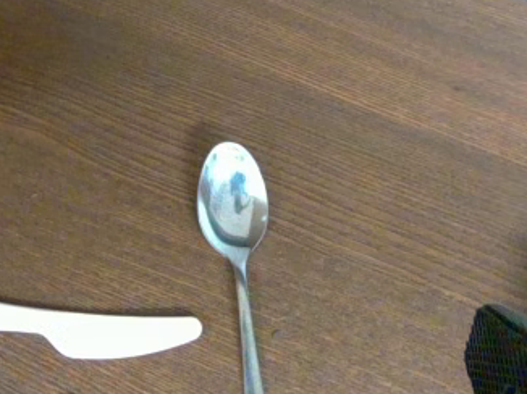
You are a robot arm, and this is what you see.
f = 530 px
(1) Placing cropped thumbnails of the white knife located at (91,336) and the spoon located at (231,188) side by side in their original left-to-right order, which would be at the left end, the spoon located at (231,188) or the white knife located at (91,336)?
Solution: The white knife.
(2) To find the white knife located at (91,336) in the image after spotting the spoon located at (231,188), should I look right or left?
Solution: Left.
